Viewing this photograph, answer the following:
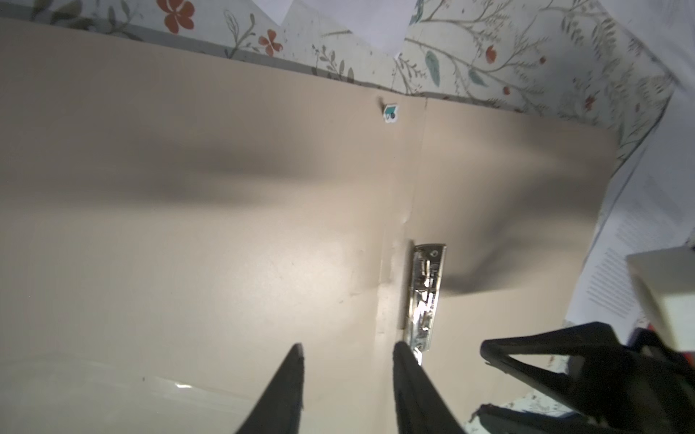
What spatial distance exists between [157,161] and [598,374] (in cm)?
30.1

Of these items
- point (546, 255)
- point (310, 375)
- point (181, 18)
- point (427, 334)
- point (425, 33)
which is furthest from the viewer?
point (546, 255)

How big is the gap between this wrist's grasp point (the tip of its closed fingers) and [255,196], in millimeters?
104

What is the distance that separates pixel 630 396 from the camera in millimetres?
146

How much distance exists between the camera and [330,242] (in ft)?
0.58

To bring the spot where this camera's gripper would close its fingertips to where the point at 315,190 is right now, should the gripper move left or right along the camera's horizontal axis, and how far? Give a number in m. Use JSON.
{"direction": "left", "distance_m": 0.021}

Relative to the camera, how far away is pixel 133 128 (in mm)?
127

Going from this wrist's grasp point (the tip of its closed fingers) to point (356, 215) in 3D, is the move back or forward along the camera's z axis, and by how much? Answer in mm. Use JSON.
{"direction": "forward", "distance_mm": 85}

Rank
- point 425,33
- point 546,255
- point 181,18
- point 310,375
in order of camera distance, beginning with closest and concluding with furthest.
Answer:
point 181,18 → point 425,33 → point 310,375 → point 546,255

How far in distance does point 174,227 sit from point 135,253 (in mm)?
25

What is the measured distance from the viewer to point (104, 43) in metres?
0.12

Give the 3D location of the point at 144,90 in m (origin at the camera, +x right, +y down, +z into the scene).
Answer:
(-0.104, -0.061, 0.125)

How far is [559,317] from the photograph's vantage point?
308 mm

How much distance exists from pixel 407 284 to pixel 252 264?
0.417ft

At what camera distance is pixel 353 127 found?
16.3cm

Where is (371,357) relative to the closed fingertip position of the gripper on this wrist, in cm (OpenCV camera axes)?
(2.2, 6.6, 12.3)

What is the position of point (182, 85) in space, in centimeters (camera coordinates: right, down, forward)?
(-8.8, -6.5, 12.9)

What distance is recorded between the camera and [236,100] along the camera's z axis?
0.14 metres

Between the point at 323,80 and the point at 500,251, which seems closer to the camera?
the point at 323,80

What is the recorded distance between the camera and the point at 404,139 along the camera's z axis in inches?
6.94

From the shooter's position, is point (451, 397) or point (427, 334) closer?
point (427, 334)

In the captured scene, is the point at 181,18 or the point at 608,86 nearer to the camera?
the point at 181,18

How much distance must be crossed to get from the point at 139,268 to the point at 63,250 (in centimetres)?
3.4

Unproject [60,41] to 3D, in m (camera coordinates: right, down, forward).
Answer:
(-0.131, -0.075, 0.111)

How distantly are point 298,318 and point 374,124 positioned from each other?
143mm

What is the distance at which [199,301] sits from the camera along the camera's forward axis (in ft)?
0.52

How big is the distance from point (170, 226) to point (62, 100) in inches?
2.78
